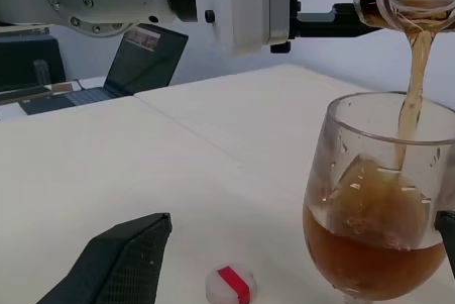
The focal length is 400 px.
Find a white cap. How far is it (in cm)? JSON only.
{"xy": [230, 286], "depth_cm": 30.3}
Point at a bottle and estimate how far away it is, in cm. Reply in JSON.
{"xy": [391, 0], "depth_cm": 16.7}
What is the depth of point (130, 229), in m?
0.08
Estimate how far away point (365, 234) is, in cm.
17.8
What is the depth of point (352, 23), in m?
0.21
